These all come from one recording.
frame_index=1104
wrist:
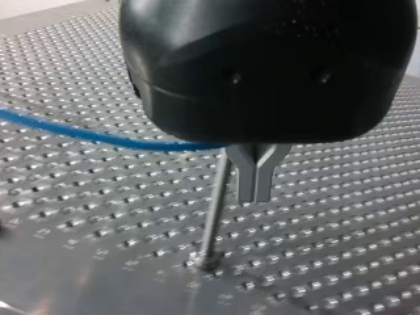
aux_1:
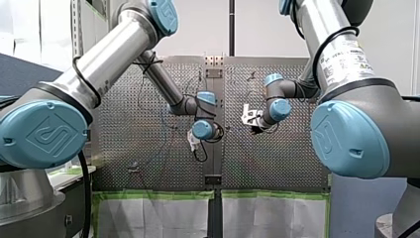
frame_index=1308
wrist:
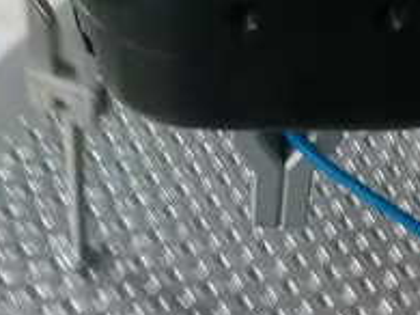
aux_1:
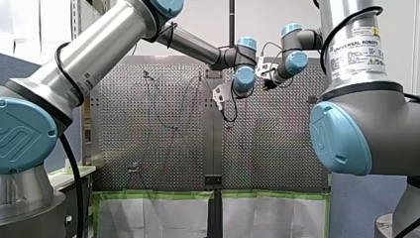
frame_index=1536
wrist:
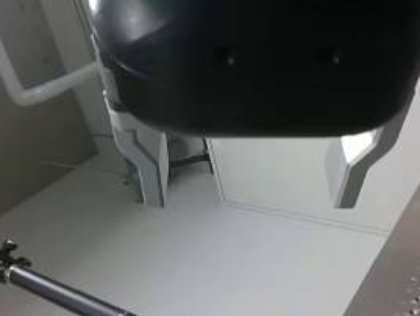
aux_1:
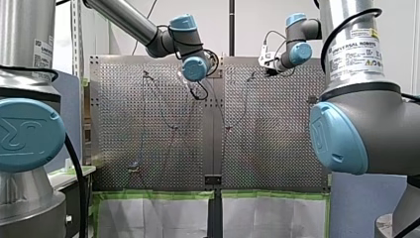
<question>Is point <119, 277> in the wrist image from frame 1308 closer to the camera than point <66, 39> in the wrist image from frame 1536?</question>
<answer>yes</answer>
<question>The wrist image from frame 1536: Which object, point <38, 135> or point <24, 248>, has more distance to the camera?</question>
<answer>point <38, 135></answer>
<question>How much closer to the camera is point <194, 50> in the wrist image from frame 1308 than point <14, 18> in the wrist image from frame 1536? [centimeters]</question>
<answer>237.8 centimetres</answer>
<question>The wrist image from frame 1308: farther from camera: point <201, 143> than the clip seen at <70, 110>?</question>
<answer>yes</answer>
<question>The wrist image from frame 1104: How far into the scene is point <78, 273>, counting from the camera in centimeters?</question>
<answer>about 22.9 centimetres</answer>
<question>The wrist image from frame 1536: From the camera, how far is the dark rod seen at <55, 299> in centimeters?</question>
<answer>about 68.0 centimetres</answer>
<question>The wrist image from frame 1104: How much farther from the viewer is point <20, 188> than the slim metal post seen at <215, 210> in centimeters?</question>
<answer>about 5.2 centimetres</answer>
